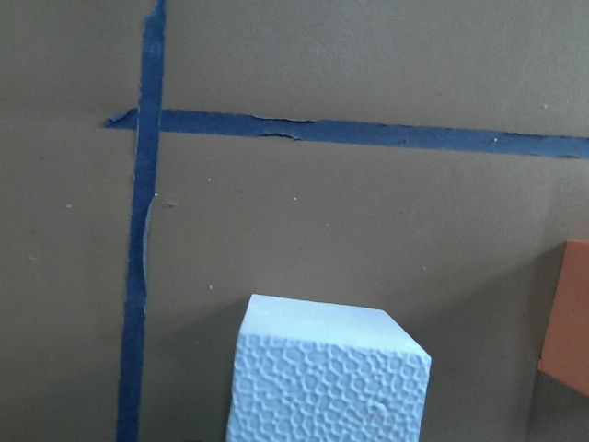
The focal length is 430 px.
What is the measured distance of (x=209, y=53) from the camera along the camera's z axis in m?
0.19

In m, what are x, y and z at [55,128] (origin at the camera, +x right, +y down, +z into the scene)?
(-0.104, -0.040, 0.185)

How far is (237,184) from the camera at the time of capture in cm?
18.8

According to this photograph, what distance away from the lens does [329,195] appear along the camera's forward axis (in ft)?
0.62

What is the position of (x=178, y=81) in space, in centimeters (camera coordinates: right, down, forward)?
(-5.1, -6.0, 18.6)

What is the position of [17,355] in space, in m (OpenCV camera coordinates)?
(-0.121, 0.059, 0.185)

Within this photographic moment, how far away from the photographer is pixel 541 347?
19.2 centimetres

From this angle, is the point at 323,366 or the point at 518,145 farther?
the point at 518,145

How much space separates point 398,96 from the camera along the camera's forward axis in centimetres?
19.0

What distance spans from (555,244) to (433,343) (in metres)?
0.07

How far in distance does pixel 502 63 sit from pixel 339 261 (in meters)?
0.12

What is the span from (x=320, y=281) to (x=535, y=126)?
0.391ft

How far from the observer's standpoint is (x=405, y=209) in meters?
0.19

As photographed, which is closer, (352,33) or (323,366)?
(323,366)

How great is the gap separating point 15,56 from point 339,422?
197mm

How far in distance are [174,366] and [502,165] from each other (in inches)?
6.75

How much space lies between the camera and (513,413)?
192mm

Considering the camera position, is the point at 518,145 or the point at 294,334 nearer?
the point at 294,334

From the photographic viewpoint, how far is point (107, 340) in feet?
0.61

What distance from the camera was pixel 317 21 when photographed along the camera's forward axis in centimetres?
18.8

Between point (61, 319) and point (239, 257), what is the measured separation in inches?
3.23
